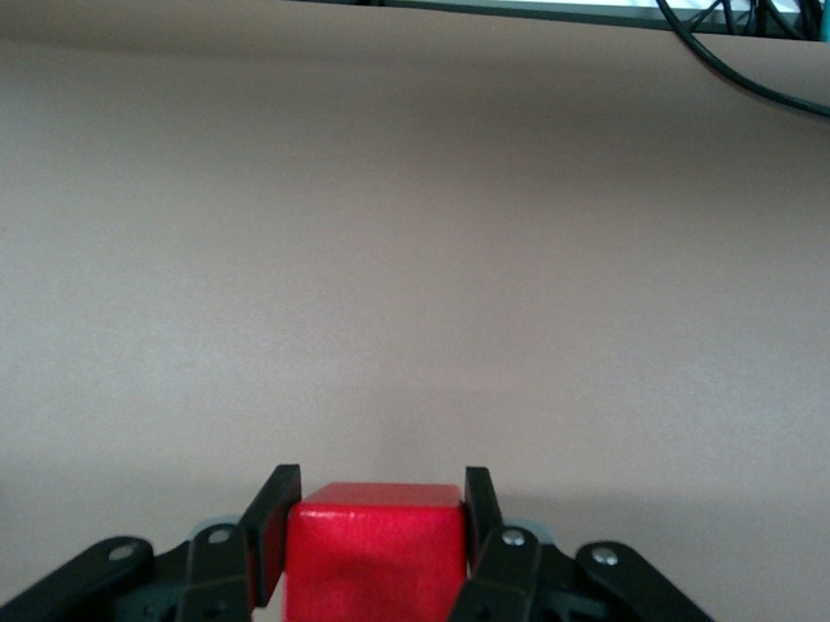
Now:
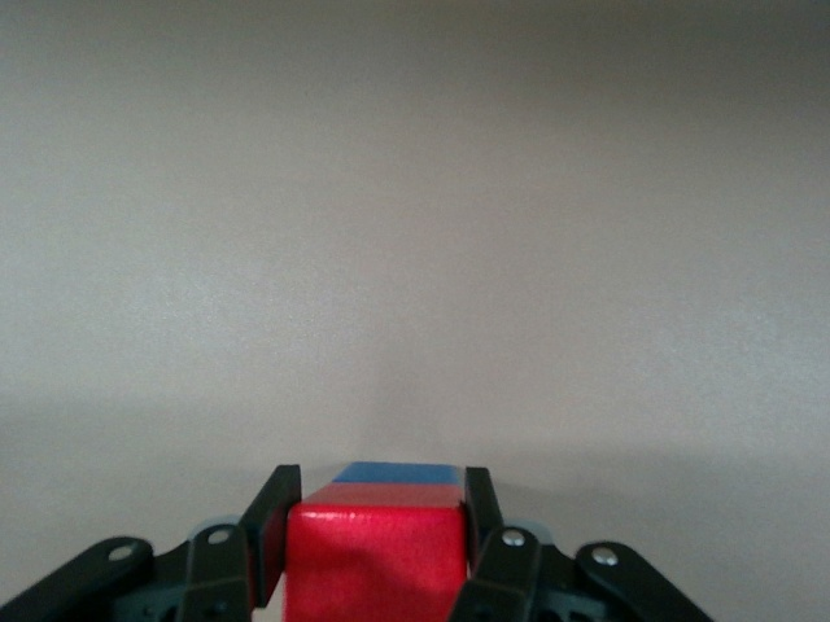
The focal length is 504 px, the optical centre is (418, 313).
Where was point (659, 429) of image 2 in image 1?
[631, 473]
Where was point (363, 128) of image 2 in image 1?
[360, 205]
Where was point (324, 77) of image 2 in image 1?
[324, 158]
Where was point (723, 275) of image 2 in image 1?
[678, 334]
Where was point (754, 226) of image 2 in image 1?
[701, 291]
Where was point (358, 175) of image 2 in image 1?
[356, 247]
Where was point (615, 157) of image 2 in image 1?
[582, 232]
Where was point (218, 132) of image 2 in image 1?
[225, 207]
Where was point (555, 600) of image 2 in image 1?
on the gripper
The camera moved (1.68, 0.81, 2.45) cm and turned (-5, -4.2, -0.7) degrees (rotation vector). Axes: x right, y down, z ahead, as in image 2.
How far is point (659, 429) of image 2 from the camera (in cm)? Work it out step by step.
Match in image 1: (631, 473)
Lens distortion: small
Without the rotation = (631, 473) rotated by (5, 4.2, 0.7) degrees = (668, 433)
Disparity in x = 668 - 659 = 9 px, too small to triangulate
Estimated depth ≈ 22.9 cm
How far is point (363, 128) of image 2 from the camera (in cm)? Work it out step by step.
Match in image 1: (360, 205)
Lens distortion: small
Without the rotation = (360, 205) rotated by (5, 4.2, 0.7) degrees = (398, 158)
Disparity in x = 398 - 363 = 35 px
Pixels from centre = 398 - 418 = -20 px
Depth = (focal length × move right - pixels from centre × move ahead) / disparity = (504 × 1.68 - (-20) × 2.45) / 35 = (846.72 - (-49)) / 35 = 895.72 / 35 = 25.6 cm
